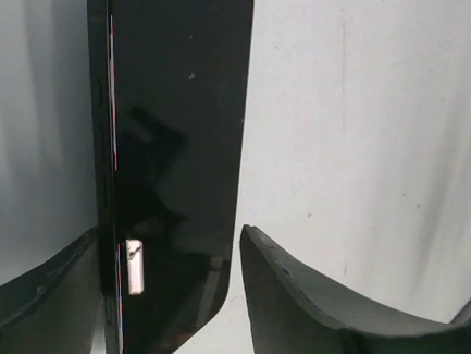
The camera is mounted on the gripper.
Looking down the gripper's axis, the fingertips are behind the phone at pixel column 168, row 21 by 0.036 m.
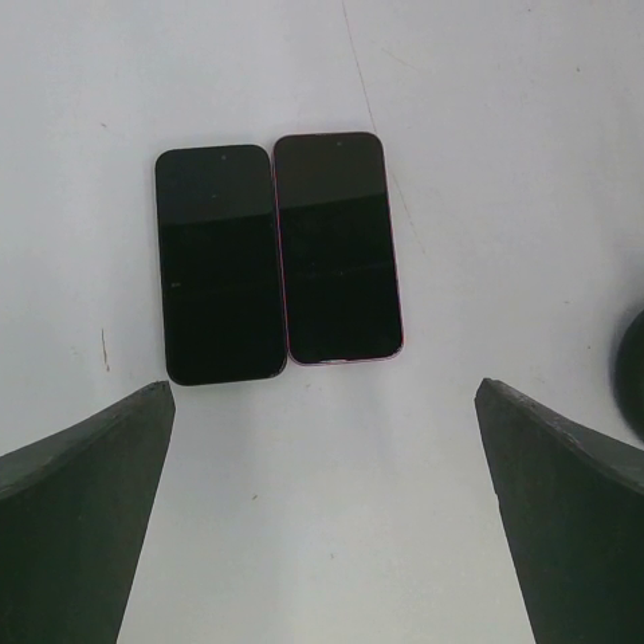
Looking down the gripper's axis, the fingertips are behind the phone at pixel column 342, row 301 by 0.141 m.
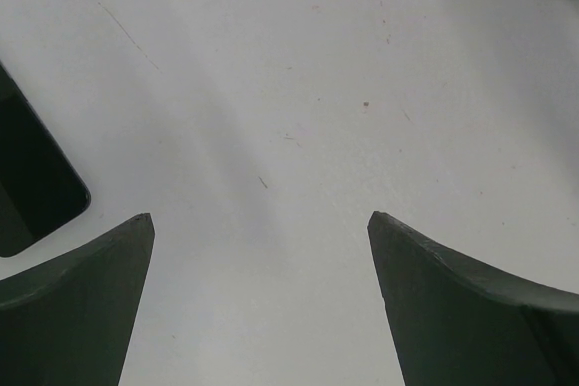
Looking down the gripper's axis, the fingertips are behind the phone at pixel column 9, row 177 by 0.079 m.
